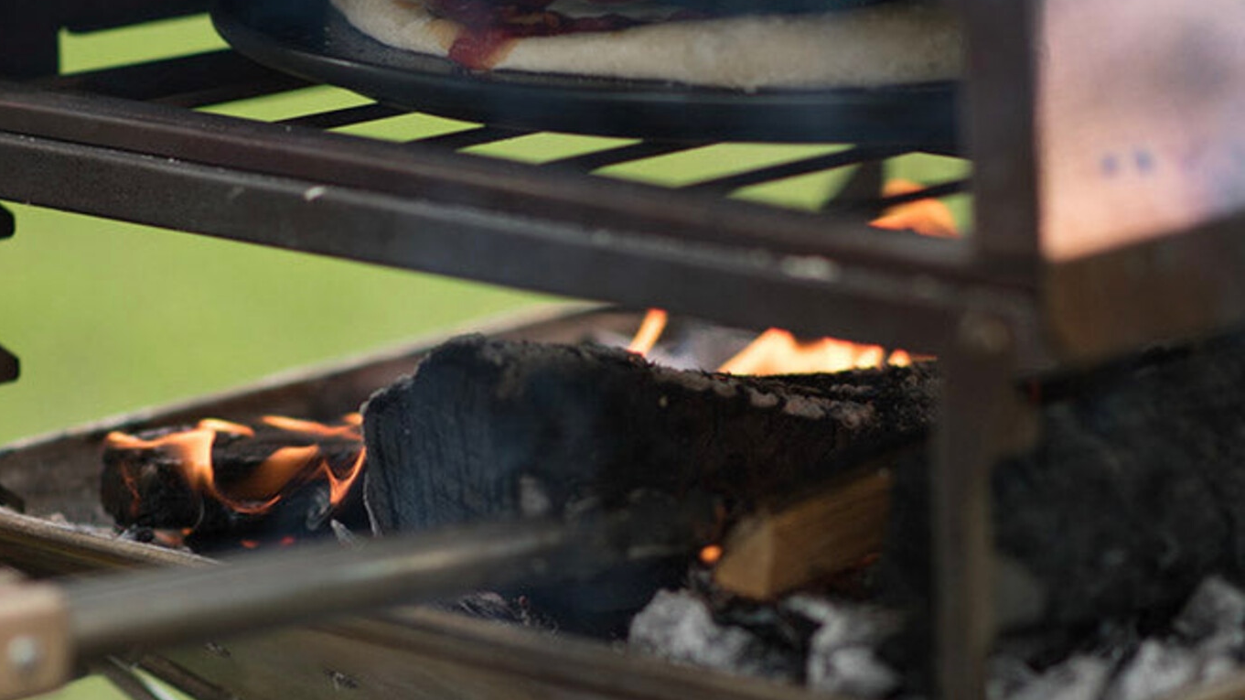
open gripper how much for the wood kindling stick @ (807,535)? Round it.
3 cm
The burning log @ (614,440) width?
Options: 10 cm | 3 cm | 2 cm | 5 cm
10 cm
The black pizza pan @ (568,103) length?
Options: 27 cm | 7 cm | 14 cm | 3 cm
27 cm
